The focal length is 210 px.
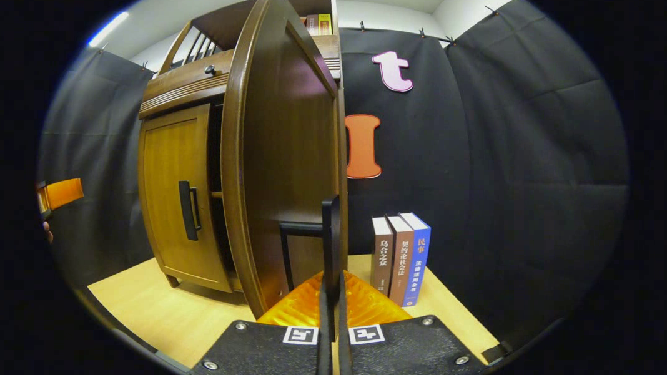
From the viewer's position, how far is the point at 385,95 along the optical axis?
0.854m

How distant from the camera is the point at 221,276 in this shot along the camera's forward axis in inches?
16.39

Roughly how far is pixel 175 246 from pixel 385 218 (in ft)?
2.067

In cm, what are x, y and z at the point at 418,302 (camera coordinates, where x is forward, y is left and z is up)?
(46.7, -25.7, -39.5)

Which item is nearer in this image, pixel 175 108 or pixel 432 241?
pixel 175 108

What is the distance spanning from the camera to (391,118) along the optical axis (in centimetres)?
86.7

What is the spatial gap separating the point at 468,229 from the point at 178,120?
4.455ft

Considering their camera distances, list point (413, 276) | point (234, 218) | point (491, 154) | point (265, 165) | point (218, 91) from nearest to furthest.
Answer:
1. point (234, 218)
2. point (265, 165)
3. point (218, 91)
4. point (413, 276)
5. point (491, 154)

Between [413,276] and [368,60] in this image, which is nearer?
[413,276]

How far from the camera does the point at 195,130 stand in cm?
37.0

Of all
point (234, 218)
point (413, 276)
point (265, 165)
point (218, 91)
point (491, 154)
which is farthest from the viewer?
point (491, 154)

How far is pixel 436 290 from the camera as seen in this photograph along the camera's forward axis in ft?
1.679

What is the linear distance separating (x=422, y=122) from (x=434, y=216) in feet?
1.753

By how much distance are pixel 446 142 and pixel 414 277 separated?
77.6cm

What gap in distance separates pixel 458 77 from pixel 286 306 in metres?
1.393

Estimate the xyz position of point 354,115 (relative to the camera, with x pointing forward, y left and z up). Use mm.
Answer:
(862, -99, 377)

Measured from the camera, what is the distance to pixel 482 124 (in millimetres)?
806

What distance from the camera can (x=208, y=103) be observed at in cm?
36.1

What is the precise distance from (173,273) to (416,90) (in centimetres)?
136.0

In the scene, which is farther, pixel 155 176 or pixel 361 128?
pixel 361 128

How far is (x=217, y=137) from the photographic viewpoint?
40.8cm

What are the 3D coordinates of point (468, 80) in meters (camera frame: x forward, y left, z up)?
(0.812, -0.810, 0.705)

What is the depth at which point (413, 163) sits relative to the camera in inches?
34.95
